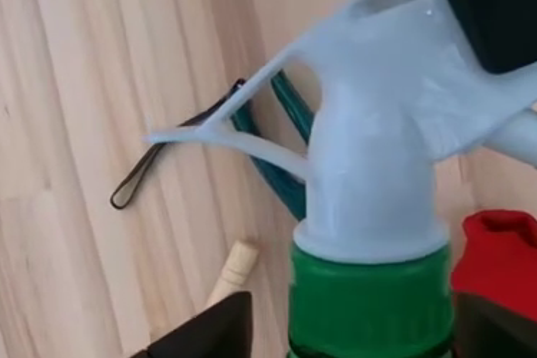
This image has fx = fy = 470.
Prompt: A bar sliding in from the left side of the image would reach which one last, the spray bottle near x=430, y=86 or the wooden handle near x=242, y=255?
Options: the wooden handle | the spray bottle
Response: the spray bottle

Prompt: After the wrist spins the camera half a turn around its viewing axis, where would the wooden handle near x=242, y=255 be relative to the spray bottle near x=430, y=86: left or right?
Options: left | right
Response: right

